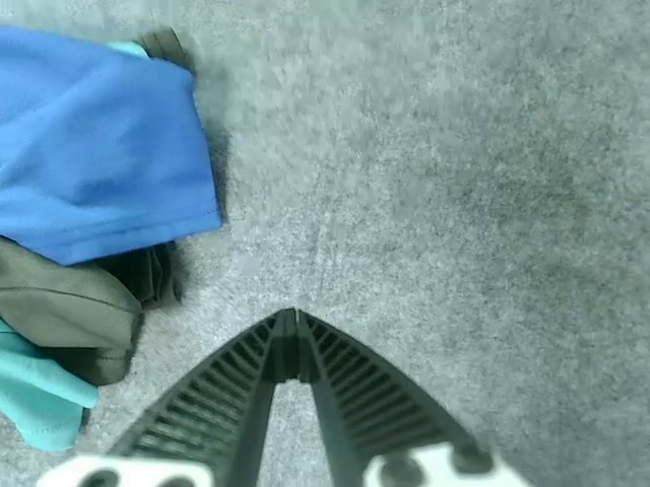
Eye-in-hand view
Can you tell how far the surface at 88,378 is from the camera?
26.0 centimetres

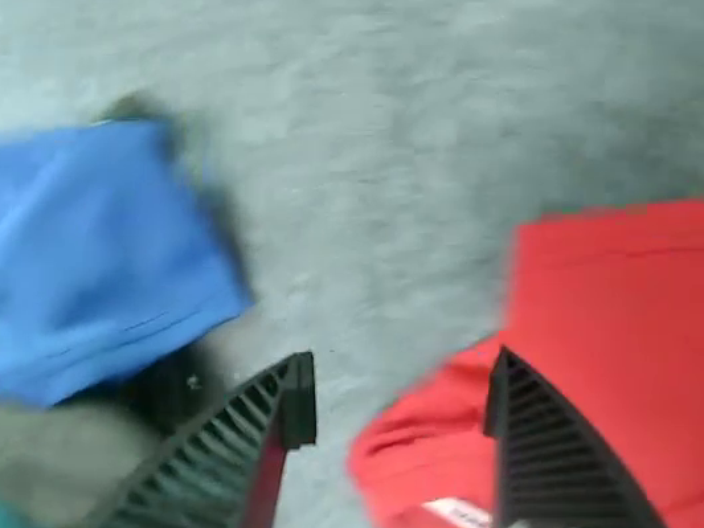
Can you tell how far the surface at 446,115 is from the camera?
23.5 centimetres

